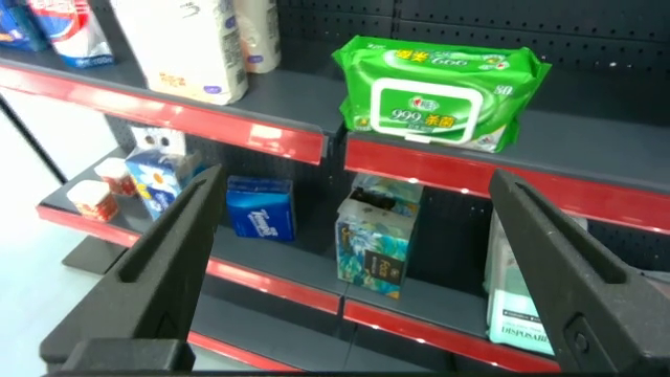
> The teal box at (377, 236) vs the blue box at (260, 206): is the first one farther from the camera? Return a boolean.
false
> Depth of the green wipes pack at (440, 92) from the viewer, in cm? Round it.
~35 centimetres
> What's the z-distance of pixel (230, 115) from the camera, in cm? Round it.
~47 centimetres
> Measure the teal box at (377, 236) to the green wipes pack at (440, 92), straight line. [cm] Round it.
~30 centimetres
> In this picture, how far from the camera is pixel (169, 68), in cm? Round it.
~47 centimetres
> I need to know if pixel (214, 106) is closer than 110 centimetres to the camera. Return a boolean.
true
